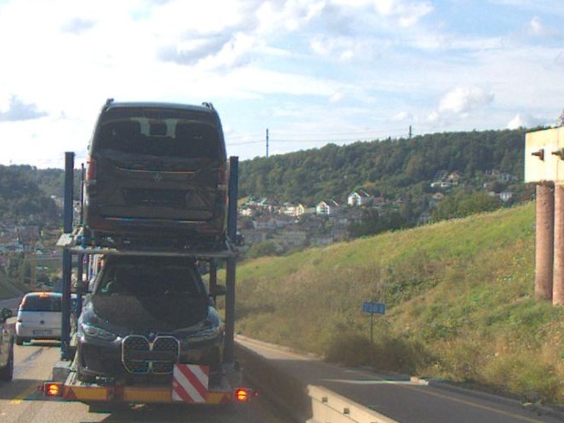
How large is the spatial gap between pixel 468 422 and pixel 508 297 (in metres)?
21.1

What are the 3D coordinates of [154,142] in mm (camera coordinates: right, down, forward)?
(-1566, -805, 16834)

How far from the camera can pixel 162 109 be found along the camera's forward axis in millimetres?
16920

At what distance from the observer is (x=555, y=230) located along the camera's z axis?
35.9m

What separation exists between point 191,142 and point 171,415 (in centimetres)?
323

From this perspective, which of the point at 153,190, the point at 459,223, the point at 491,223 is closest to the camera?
the point at 153,190

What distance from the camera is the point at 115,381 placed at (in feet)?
56.2

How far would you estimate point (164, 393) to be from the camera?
1634cm

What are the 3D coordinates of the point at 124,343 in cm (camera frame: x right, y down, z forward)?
(-188, 150, 1621)

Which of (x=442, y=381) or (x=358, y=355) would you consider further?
(x=358, y=355)

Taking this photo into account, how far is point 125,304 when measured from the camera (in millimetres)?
16958

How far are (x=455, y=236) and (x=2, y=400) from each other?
2215 inches

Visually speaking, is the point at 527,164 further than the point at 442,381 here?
Yes

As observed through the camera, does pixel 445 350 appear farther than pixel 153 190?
Yes

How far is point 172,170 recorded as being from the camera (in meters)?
16.8

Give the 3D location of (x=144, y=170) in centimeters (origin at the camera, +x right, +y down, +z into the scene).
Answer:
(-169, -48, 1686)

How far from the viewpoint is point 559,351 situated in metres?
26.1

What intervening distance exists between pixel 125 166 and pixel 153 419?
300 centimetres

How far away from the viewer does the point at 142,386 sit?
17822 millimetres

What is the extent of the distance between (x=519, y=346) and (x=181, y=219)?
536 inches

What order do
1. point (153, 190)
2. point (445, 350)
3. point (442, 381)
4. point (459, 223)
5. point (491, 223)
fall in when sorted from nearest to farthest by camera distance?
point (153, 190), point (442, 381), point (445, 350), point (491, 223), point (459, 223)

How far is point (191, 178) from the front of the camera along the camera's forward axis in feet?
55.5

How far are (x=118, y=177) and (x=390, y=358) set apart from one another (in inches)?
541
